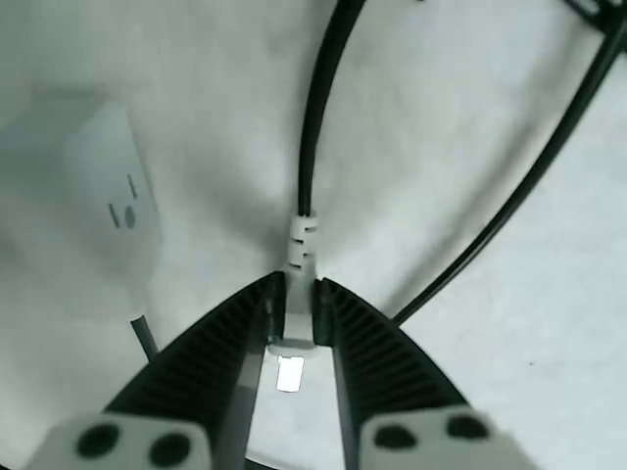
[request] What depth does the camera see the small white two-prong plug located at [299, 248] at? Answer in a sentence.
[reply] The small white two-prong plug located at [299, 248] is at a depth of 11.0 cm.
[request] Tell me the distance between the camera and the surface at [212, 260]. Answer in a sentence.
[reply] In camera coordinates, the surface at [212, 260] has a depth of 11.9 cm.
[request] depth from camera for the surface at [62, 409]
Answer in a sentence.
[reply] Relative to the camera, the surface at [62, 409] sits at a depth of 16.3 cm.
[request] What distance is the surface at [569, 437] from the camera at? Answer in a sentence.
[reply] The depth at the surface at [569, 437] is 15.1 cm.
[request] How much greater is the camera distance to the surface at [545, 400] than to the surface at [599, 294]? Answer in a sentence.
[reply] Subtracting the depth of the surface at [599, 294] from that of the surface at [545, 400] gives 2.5 cm.
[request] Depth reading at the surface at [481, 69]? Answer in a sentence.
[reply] From where the picture was taken, the surface at [481, 69] is about 8.7 cm away.
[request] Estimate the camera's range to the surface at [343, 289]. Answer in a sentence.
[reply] The z-distance from the camera to the surface at [343, 289] is 11.4 cm.
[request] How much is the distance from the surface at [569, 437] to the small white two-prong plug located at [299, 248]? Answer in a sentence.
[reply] distance from the surface at [569, 437] to the small white two-prong plug located at [299, 248] is roughly 11.8 cm
